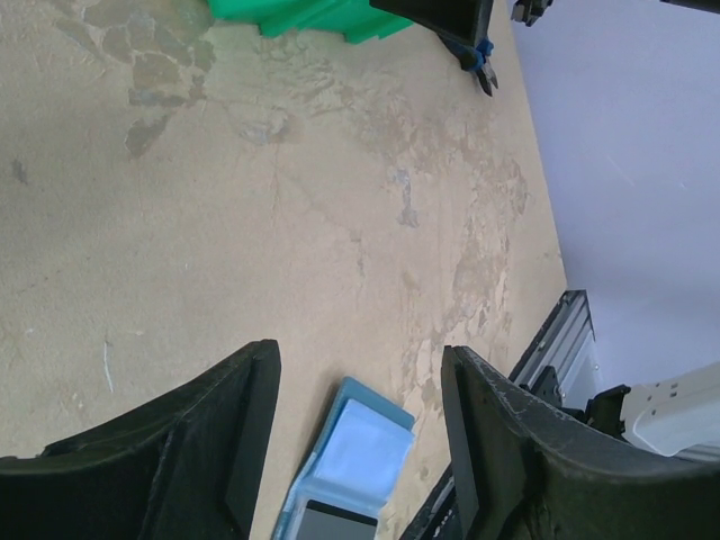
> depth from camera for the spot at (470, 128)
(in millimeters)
549 mm
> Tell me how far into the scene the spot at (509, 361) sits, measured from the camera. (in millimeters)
594 mm
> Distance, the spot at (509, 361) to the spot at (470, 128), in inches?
11.2 in
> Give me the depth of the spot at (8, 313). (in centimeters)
22.5 cm
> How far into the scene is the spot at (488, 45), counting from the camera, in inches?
21.7 in
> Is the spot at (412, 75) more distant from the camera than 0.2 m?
yep
